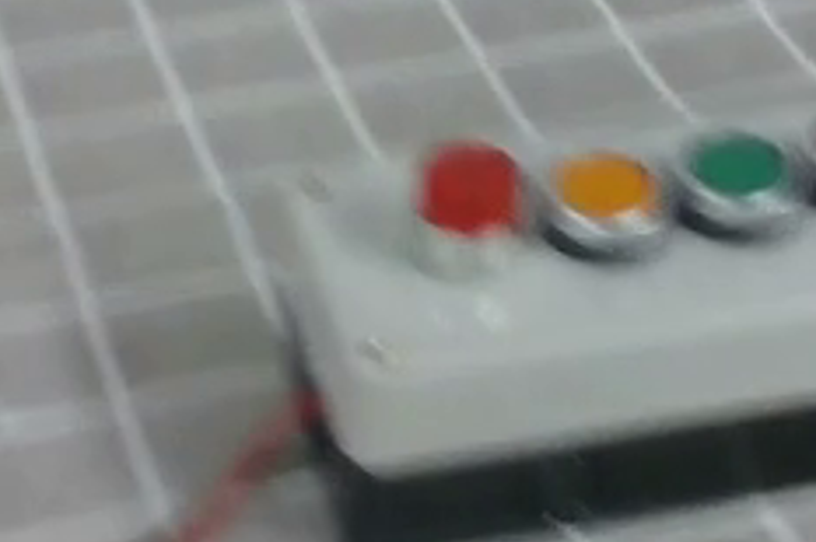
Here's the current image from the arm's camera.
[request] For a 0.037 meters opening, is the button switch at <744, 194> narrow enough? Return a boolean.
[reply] True
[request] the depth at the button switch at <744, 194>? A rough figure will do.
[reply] I'd estimate 49 centimeters.
